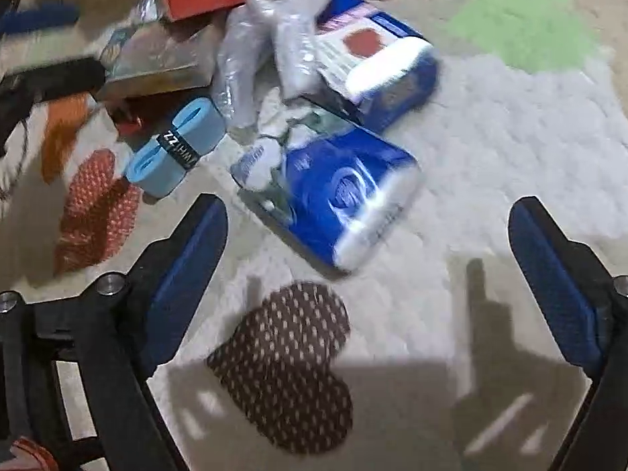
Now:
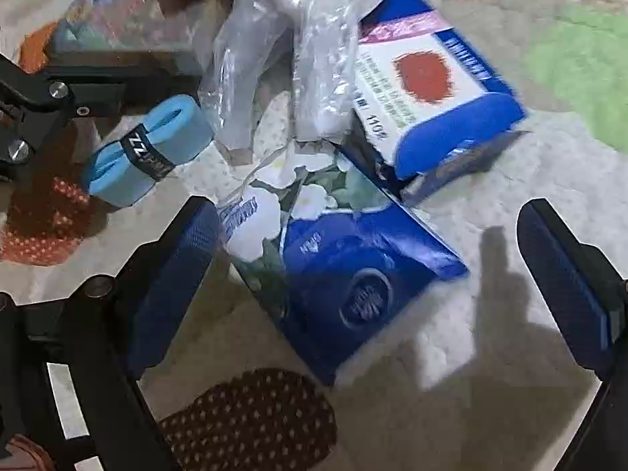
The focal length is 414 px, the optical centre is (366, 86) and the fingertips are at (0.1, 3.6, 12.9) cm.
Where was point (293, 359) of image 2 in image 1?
[306, 266]
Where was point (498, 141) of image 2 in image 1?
[426, 75]
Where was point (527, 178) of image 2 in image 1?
[459, 103]
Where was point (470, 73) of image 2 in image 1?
[394, 33]
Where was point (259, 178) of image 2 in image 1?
[263, 133]
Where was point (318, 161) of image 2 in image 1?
[301, 112]
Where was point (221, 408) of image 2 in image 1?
[257, 328]
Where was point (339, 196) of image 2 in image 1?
[318, 129]
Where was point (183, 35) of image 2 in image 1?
[192, 56]
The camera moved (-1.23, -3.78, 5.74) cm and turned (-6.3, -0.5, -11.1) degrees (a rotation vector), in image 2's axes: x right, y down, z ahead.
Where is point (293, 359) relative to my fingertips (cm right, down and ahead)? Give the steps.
Same point in image 1: (306, 266)
Lens distortion: too large to triangulate
Estimated depth ≈ 11.8 cm
Right of the camera ≈ -2.5 cm
Down from the camera ≈ 9.4 cm
From the fingertips = (right, down, depth) - fingertips = (-2.5, 9.4, 11.8) - (0.1, 3.6, 12.9) = (-2.6, 5.8, -1.1) cm
Between the fingers? no
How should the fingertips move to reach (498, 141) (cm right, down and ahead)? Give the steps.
Same point in image 1: (426, 75)
Lens distortion: small
Without the rotation = (426, 75) rotated by (6.3, 0.5, 11.1) degrees = (436, 42)
Shift in y = 42 - 141 = -99 px
Pixels from centre = 42 - 86 = -44 px
Depth = (focal length * move down - pixels from centre * move ahead) / shift = (414 * (-3.78) - (-44) * 5.74) / (-99) = (-1564.92 - (-252.56)) / (-99) = -1312.36 / (-99) = 13.3 cm
Right of the camera ≈ 4.4 cm
Down from the camera ≈ 1.8 cm
From the fingertips = (right, down, depth) - fingertips = (4.4, 1.8, 13.3) - (0.1, 3.6, 12.9) = (4.3, -1.8, 0.4) cm
Between the fingers? maybe
